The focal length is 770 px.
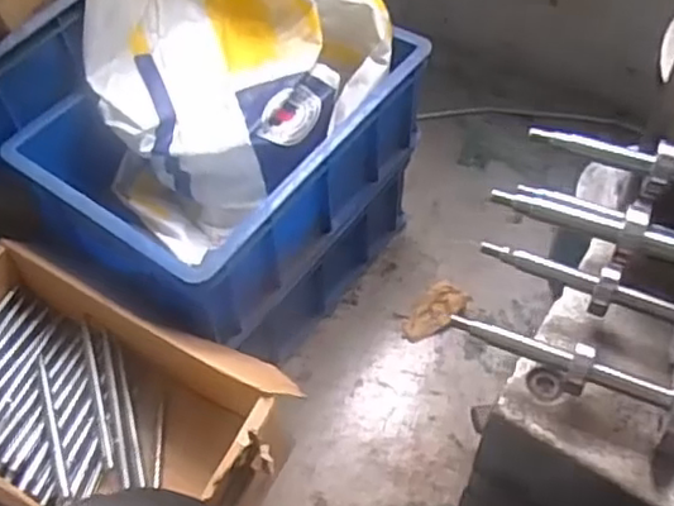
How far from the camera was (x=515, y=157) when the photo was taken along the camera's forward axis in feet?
3.71

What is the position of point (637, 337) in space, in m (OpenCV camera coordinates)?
(0.175, 0.049, 0.462)

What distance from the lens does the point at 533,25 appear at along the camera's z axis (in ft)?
3.79

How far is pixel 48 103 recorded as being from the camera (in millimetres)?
838

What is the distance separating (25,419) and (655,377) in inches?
23.34

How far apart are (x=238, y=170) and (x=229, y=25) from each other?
204 mm

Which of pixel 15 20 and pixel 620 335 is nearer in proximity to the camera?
pixel 620 335

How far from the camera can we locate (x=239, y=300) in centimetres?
76.8

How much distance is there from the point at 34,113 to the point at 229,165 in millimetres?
226

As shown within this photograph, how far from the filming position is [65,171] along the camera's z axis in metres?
0.85

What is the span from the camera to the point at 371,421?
907 millimetres

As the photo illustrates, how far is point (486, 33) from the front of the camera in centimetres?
120.4

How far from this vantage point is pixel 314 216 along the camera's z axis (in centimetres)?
82.8

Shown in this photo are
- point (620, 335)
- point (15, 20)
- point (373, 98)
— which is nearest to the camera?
point (620, 335)

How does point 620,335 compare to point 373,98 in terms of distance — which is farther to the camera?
point 373,98

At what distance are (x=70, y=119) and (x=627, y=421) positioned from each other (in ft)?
2.21

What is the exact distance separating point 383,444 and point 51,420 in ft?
1.20

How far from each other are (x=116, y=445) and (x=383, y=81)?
1.538 ft

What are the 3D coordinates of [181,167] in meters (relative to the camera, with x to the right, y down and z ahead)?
(-0.167, -0.091, 0.813)

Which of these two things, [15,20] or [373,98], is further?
[373,98]

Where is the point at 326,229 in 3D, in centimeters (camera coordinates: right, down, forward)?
(-1.3, -2.7, 87.1)

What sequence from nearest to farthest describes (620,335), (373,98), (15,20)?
(620,335)
(15,20)
(373,98)

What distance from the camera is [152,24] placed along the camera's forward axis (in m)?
0.87
